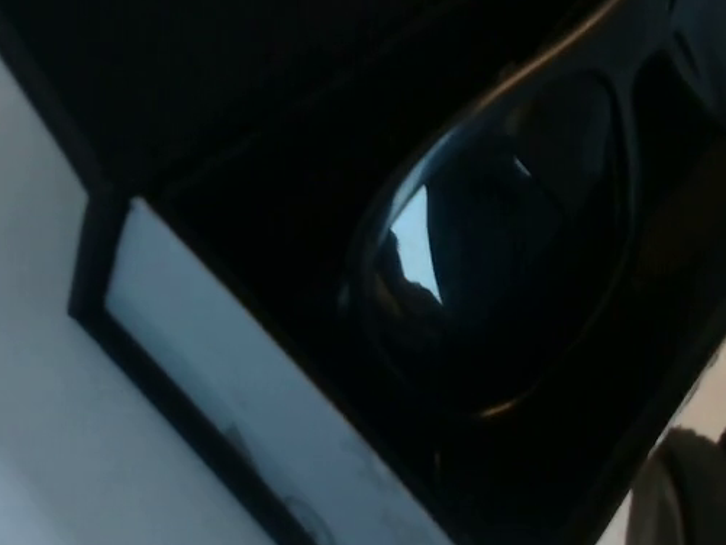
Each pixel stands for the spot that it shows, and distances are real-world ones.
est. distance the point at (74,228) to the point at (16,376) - 0.03 m.
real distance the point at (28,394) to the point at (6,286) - 0.02 m.
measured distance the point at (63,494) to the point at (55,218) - 0.05 m.
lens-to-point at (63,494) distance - 0.14 m.
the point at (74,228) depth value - 0.16 m.
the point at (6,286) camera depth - 0.16 m.
